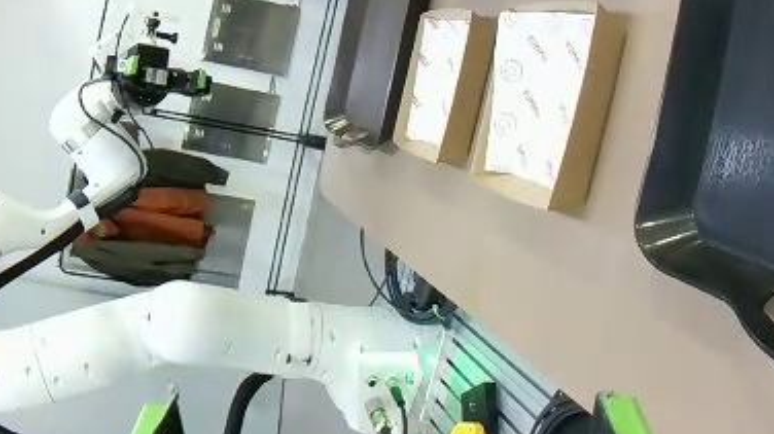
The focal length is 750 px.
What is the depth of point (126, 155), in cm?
108.0
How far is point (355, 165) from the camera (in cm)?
101.7
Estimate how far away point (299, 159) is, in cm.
447.7
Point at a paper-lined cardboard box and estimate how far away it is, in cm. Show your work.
Pixel: (453, 44)
Edge pixels: (428, 158), (462, 10)
Apparent size = √((462 - 428)² + (158 - 10)²) = 152 px
Real size ≈ 14.7 cm
Distance = focal length · real size / apparent size = 750 · 14.7 / 152 = 72.5 cm
